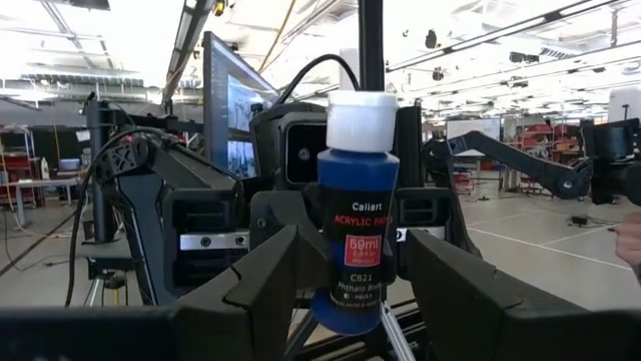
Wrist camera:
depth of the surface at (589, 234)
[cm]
377.3
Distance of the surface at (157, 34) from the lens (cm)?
416.5
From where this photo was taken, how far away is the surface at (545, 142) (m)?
4.901
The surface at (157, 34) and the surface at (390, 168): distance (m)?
4.977
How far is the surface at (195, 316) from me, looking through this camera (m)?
0.040
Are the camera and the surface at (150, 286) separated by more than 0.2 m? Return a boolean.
True
